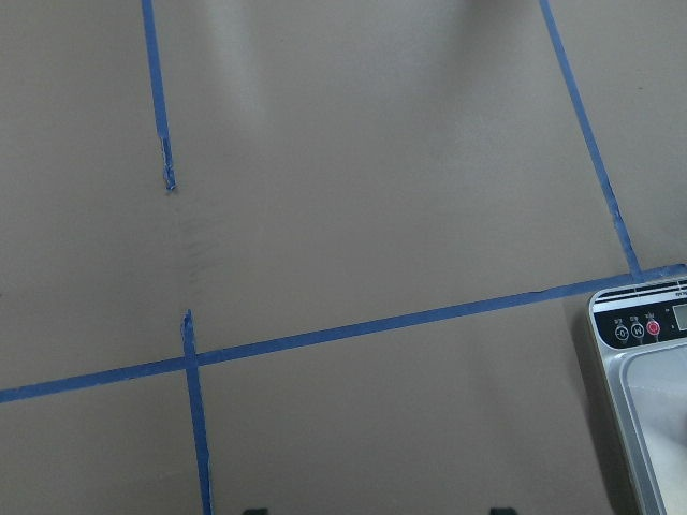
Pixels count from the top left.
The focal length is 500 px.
how far away is point (237, 176) from the camera in this shot
Looks like 445 mm.
In this photo, does point (367, 466) lie less than 200 mm from the point the shot was taken from?
no
For this image, determine the depth of point (511, 49).
Roughly 502 mm.
So which is further, point (525, 60) or point (174, 408)?
Point (525, 60) lies farther out.
Give me the range from the camera to point (438, 475).
About 400 mm from the camera.
